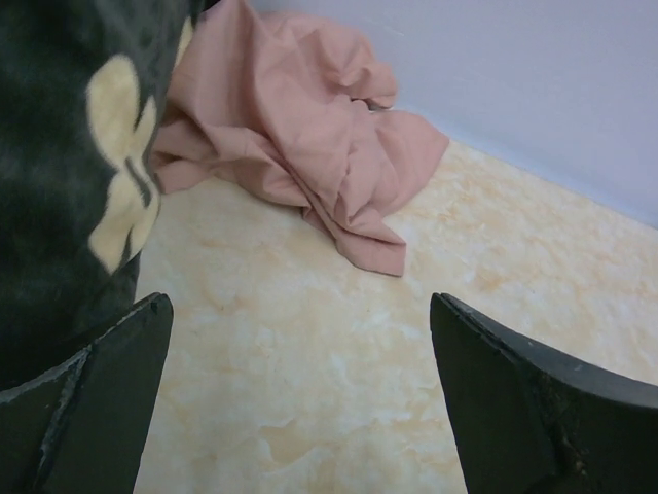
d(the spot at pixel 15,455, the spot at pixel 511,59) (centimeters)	67.6
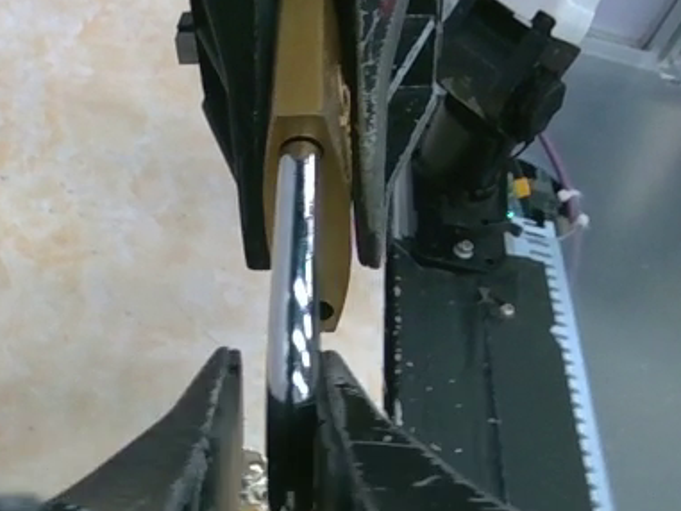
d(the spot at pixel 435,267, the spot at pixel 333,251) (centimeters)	38.8
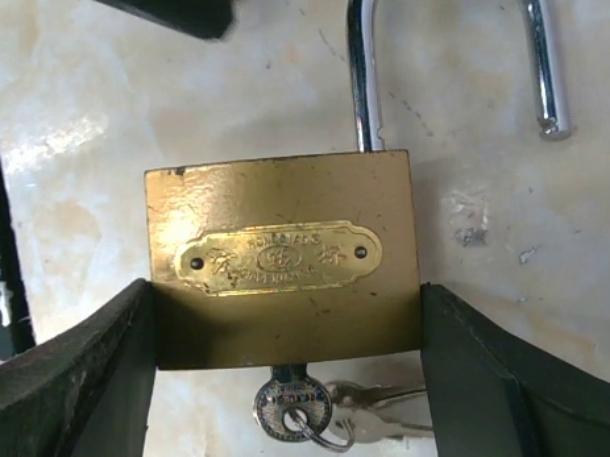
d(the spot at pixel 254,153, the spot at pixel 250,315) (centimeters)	6.4
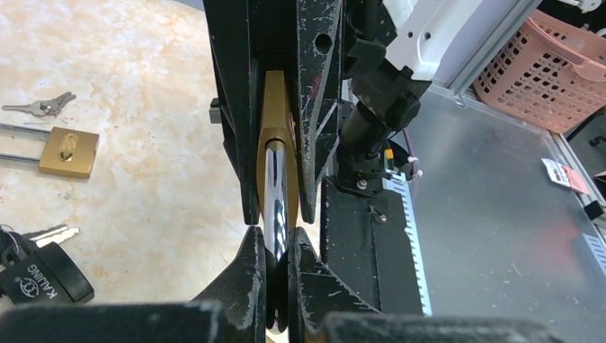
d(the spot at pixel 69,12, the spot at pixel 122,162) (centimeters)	29.1
